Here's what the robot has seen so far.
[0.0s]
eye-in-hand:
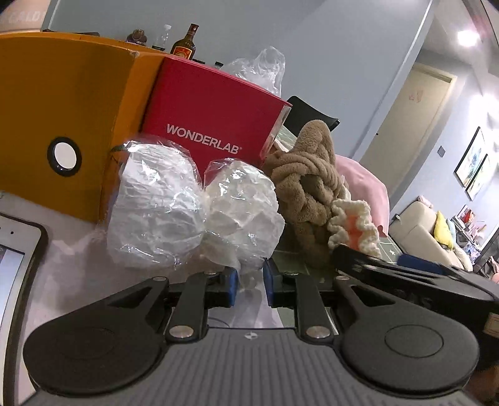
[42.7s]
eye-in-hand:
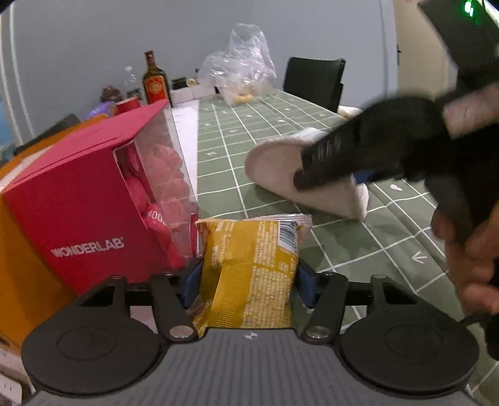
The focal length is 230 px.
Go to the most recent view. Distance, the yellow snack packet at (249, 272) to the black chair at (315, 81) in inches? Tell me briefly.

~26.9 inches

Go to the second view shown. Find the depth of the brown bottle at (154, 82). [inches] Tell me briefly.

The brown bottle at (154, 82) sits about 27.9 inches away.

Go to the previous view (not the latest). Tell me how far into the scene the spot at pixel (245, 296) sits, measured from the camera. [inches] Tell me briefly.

The depth is 6.2 inches.

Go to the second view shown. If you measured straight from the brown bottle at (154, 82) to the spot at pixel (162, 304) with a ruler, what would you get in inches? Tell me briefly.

Looks like 34.0 inches.

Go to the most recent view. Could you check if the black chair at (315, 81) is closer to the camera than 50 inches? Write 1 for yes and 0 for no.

1

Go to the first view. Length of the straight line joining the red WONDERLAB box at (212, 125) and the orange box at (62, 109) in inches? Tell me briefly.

roughly 4.6 inches

